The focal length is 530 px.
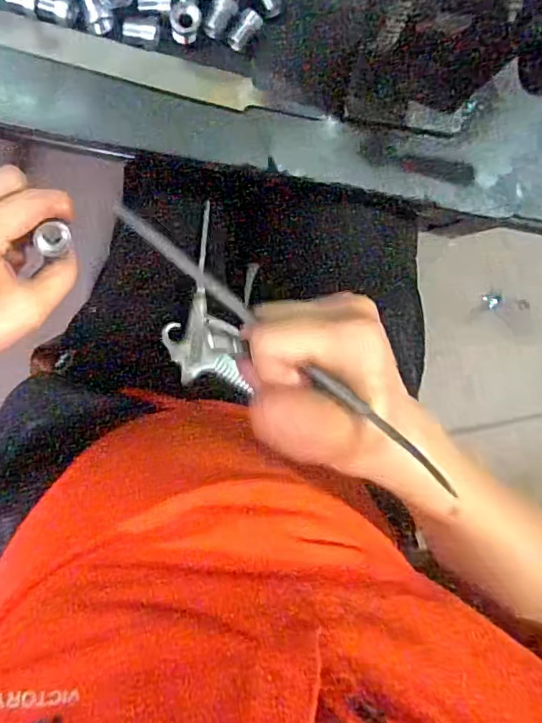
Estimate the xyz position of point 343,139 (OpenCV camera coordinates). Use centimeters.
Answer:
(5.0, -16.0, 37.2)

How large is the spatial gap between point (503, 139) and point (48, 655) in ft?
1.35

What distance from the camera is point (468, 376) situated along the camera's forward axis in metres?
1.12

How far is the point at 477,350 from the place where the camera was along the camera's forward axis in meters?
1.10

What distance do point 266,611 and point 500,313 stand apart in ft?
3.03

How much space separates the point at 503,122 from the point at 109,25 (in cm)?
28.4

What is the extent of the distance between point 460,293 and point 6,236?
0.95m

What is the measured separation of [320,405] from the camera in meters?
0.24

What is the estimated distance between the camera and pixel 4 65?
0.33m

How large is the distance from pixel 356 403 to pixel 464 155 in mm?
248

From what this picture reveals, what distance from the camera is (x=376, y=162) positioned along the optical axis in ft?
1.25

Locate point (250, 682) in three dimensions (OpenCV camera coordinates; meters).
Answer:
(-0.011, 0.117, 0.223)

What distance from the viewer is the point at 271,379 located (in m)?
0.24

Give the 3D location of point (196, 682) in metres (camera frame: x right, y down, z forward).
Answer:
(-0.031, 0.119, 0.223)

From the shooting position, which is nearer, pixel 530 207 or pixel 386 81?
pixel 386 81

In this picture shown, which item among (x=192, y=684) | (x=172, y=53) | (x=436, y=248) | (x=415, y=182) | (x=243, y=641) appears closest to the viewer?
(x=192, y=684)

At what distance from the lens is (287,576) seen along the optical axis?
0.956ft

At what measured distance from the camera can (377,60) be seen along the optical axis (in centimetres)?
36.0

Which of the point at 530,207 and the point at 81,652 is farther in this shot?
the point at 530,207

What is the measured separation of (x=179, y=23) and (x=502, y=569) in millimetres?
389

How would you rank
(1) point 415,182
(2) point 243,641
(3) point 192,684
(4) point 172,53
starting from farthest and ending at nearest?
(1) point 415,182 → (4) point 172,53 → (2) point 243,641 → (3) point 192,684

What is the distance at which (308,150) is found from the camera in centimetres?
37.0

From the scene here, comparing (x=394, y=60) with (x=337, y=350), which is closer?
(x=337, y=350)
